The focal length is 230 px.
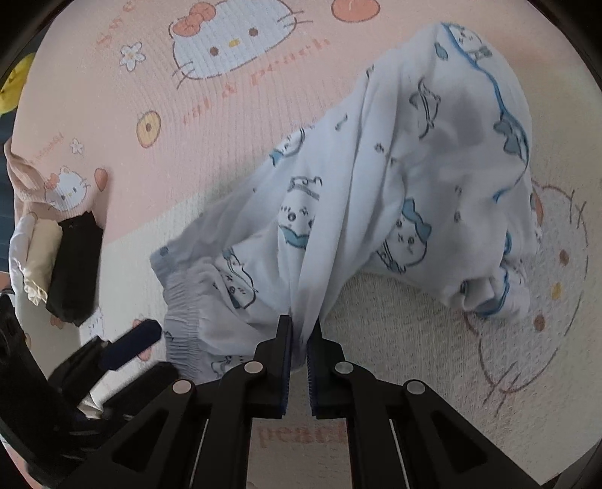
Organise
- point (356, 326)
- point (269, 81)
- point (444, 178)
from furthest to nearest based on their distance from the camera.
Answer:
point (269, 81) → point (356, 326) → point (444, 178)

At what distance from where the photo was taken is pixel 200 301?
0.129m

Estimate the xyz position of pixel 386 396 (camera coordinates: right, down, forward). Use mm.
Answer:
(29, 47, 64)

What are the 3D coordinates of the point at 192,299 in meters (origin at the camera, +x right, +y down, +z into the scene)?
(-0.068, 0.026, 0.130)

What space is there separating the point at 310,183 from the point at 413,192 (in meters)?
0.054

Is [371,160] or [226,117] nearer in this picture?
[371,160]

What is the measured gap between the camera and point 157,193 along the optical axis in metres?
0.255

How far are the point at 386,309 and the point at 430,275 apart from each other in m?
0.032

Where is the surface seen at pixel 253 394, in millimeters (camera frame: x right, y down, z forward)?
(-17, 46, 67)

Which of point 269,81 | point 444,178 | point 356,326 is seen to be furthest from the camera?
point 269,81

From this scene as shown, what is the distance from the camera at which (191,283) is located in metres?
0.134

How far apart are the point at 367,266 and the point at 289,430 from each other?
131mm

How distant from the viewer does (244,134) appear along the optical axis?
8.01 inches

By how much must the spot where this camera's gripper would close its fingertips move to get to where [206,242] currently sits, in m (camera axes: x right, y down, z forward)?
(-0.062, -0.047, 0.009)

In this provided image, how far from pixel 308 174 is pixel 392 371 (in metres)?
0.121

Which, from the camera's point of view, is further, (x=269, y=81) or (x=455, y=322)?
(x=269, y=81)

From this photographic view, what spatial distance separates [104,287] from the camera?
0.317m

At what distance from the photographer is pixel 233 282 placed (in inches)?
5.10

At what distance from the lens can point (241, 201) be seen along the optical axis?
138 millimetres

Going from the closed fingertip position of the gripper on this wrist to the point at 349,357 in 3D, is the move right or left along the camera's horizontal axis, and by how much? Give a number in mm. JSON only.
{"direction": "right", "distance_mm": 28}

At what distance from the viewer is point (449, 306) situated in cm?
10.6

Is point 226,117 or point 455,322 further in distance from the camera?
point 226,117

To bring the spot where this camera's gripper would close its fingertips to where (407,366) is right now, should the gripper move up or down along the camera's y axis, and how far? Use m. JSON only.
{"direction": "down", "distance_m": 0.027}

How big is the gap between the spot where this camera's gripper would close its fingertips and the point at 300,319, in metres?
0.024

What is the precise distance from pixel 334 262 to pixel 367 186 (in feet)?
0.130

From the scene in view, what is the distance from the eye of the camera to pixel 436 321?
0.361 ft

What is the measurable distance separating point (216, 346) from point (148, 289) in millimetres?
177
